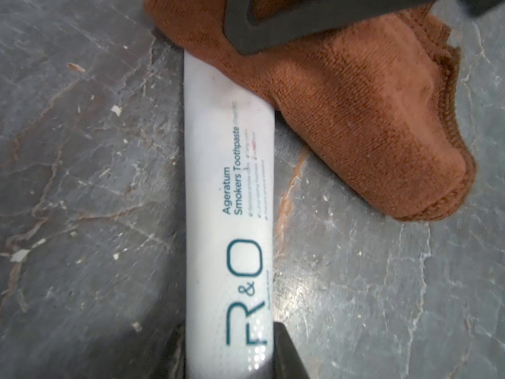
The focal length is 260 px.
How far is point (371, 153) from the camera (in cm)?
12.4
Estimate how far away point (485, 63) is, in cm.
21.3
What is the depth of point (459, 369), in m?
0.130
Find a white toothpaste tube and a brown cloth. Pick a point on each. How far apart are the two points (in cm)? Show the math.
White toothpaste tube: at (228, 128), depth ≈ 10.7 cm
Brown cloth: at (359, 85), depth ≈ 11.1 cm
Offset across the image ≈ 5.9 cm
Depth offset = 11.1 - 10.7 = 0.4 cm
Straight-line distance = √(offset across the image² + depth offset²) = √(5.9² + 0.4²) = 5.9 cm
